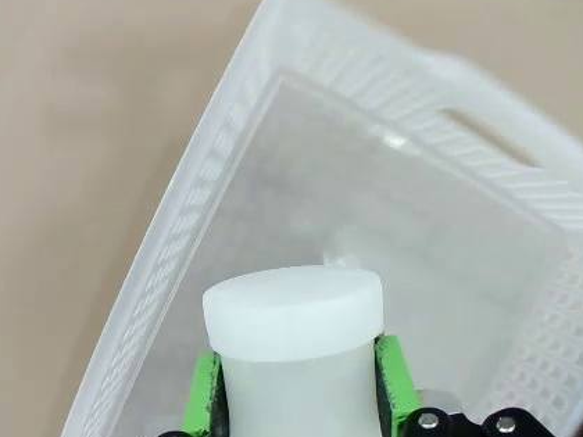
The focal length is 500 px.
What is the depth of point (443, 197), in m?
0.25
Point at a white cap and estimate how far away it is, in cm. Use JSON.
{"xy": [296, 314], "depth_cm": 11.7}
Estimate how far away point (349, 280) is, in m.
0.13
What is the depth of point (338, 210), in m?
0.25
